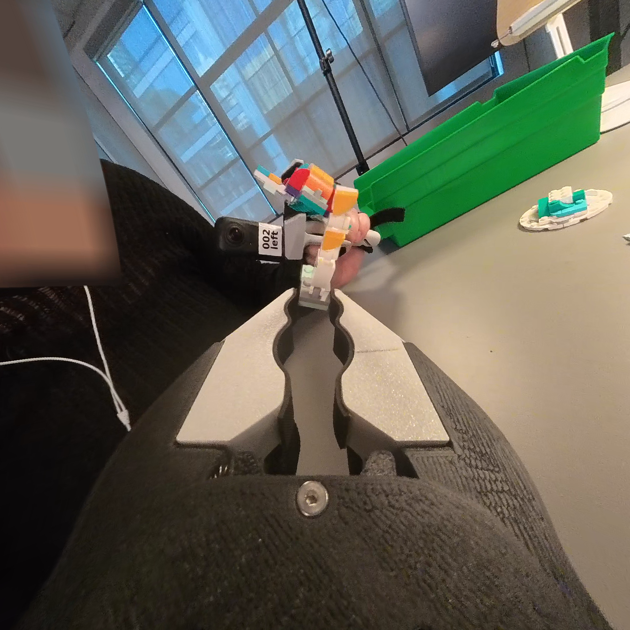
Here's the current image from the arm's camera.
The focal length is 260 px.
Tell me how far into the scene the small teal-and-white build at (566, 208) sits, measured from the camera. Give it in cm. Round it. approximately 24 centimetres
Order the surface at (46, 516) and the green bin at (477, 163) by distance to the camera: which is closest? the surface at (46, 516)
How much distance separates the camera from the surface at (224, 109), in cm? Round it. approximately 259 centimetres
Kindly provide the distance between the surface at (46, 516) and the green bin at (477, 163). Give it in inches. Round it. approximately 21 inches
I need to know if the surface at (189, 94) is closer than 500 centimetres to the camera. yep
